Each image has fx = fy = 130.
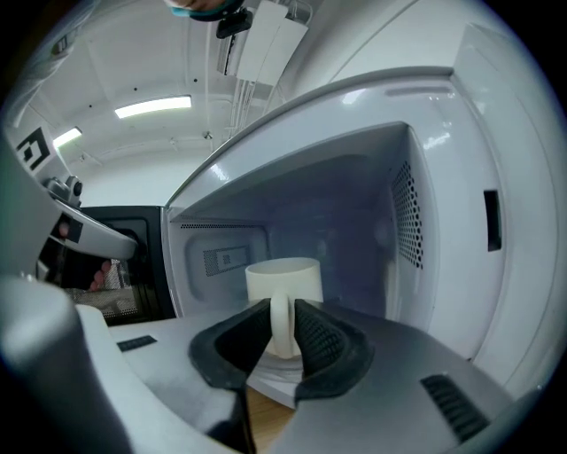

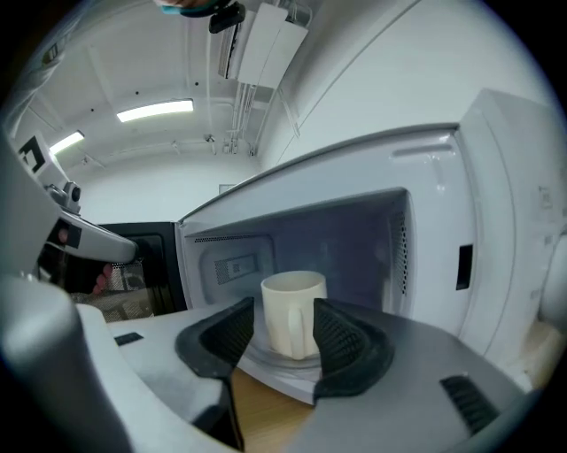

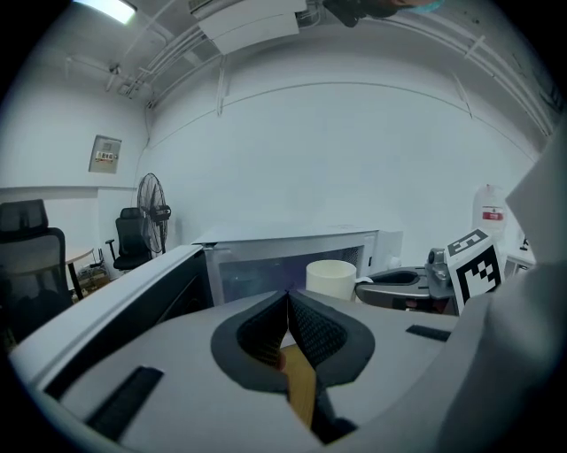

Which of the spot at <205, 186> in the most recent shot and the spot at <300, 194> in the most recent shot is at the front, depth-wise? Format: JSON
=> {"answer": "spot at <300, 194> in the most recent shot"}
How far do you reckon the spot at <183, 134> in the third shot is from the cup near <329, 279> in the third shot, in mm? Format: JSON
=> {"answer_mm": 1990}
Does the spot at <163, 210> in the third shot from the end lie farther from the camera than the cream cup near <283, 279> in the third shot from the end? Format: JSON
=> {"answer": true}
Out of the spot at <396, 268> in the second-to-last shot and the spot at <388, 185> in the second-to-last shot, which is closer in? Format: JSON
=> {"answer": "spot at <388, 185> in the second-to-last shot"}
